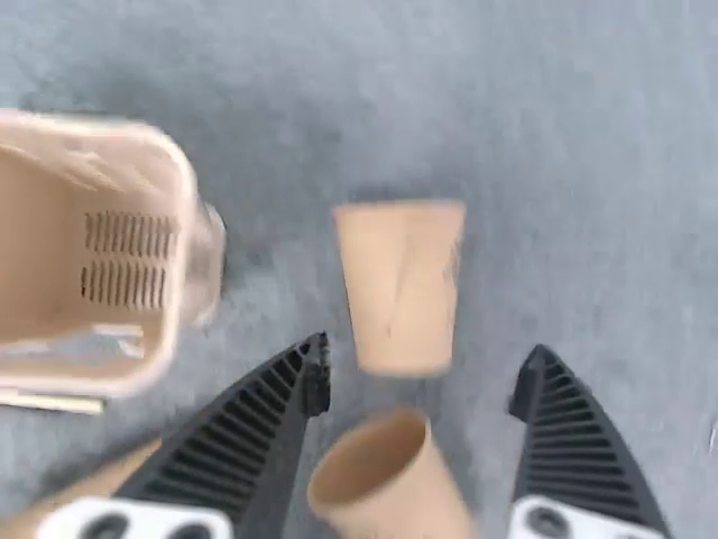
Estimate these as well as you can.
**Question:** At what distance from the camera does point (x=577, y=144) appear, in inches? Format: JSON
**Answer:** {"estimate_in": 13.5}

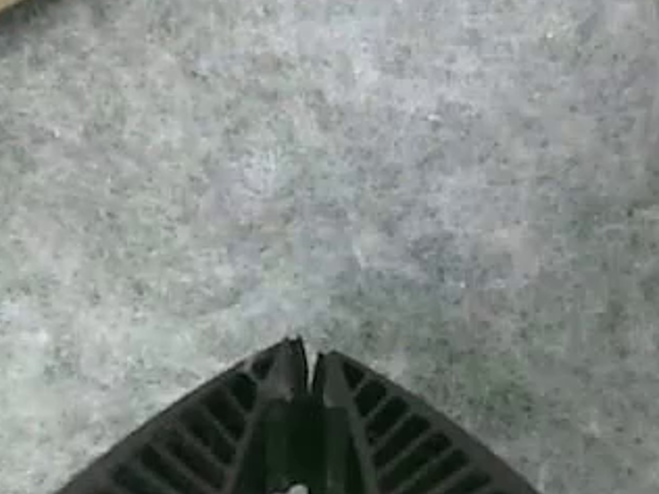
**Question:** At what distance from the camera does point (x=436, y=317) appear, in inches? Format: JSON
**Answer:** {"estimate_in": 5.5}

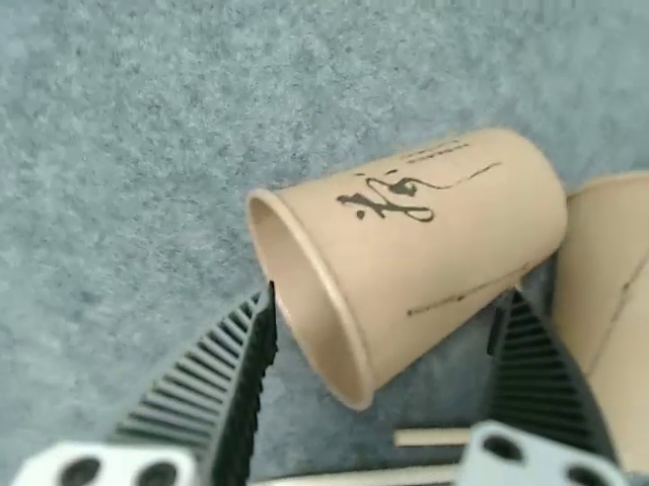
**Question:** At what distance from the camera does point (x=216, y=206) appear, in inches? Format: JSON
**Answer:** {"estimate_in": 7.1}

